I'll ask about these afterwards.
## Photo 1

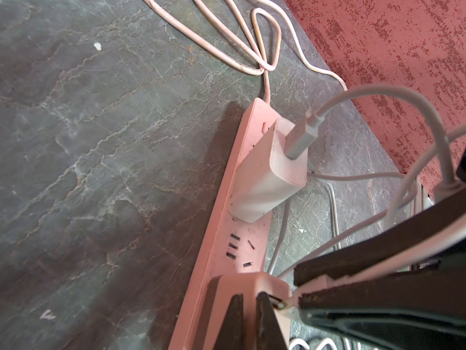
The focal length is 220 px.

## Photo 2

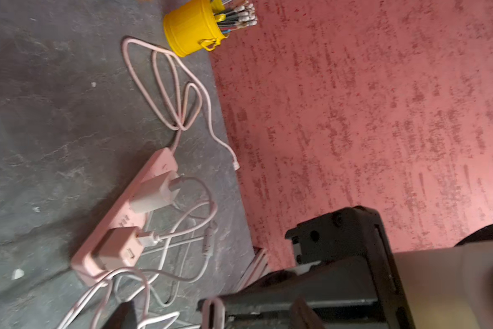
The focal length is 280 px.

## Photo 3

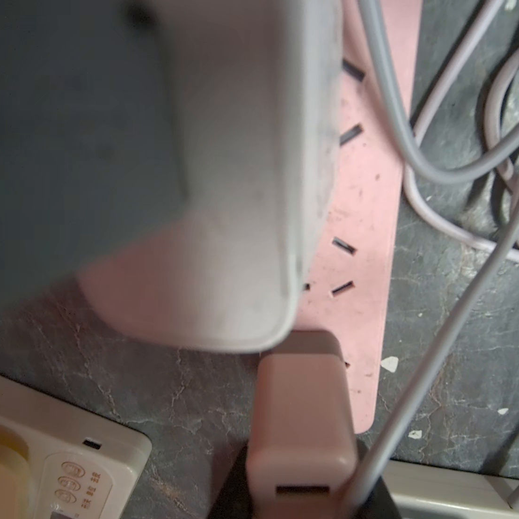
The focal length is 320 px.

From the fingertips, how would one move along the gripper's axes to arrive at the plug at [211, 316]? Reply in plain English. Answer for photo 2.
About 0.0 cm to the left, 2.1 cm down and 1.4 cm forward.
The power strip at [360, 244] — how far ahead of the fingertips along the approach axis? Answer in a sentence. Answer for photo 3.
I'd say 2.5 cm.
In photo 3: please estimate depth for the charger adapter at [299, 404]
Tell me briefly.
8.1 cm from the camera.
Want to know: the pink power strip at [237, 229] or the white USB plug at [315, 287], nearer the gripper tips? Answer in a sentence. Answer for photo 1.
The white USB plug is nearer.
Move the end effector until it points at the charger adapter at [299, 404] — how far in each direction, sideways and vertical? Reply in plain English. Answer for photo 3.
0.0 cm to the left and 2.5 cm up in the end effector's frame.
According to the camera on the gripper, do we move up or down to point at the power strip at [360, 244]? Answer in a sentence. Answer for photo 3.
Nudge it up.
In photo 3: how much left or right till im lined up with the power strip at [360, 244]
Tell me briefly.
1.7 cm to the right, roughly.
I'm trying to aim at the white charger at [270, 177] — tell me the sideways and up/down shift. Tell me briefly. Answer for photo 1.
Roughly 1.1 cm to the right and 3.3 cm up.
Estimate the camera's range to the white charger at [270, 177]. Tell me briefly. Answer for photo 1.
12.3 cm.
